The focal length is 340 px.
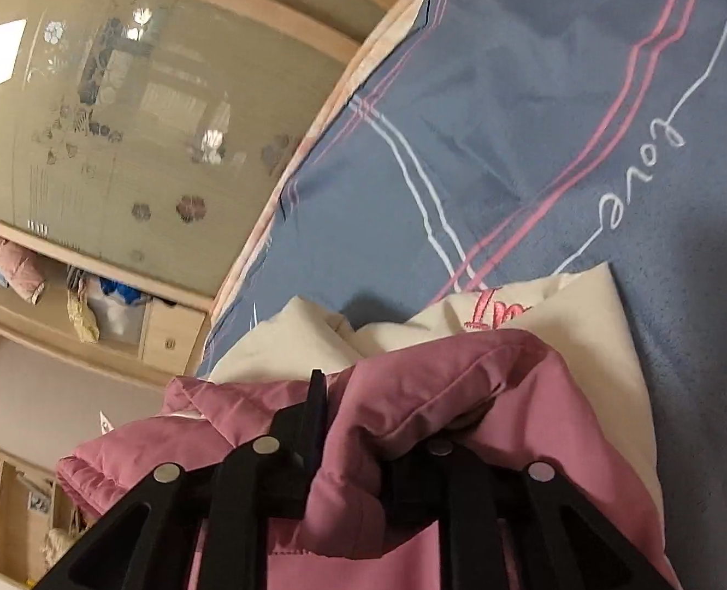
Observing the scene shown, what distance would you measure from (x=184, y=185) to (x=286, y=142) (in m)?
0.25

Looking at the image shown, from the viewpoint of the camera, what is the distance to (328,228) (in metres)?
0.30

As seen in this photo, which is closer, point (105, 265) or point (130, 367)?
point (105, 265)

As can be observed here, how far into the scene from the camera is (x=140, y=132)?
52.2cm

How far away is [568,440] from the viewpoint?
7.0 cm

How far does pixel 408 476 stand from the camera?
71 mm

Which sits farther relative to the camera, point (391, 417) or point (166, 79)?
point (166, 79)

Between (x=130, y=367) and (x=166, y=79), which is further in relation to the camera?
(x=130, y=367)

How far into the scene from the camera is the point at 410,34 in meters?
0.28

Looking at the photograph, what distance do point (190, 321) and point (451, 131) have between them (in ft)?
3.43

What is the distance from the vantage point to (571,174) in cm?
11.8

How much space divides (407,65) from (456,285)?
0.24 metres

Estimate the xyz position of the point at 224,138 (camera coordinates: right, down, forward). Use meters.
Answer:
(-0.280, -0.319, 0.589)

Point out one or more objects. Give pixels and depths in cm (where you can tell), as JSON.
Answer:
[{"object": "pink jacket", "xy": [468, 379], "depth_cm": 8.2}, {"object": "blue bed cover", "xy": [522, 133], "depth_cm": 14.5}, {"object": "cream garment", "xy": [577, 314]}]

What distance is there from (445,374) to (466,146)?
15.1 centimetres

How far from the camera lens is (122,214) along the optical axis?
25.27 inches

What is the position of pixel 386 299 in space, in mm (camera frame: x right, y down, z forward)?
(14, 3, 203)

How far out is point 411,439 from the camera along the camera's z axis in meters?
0.08
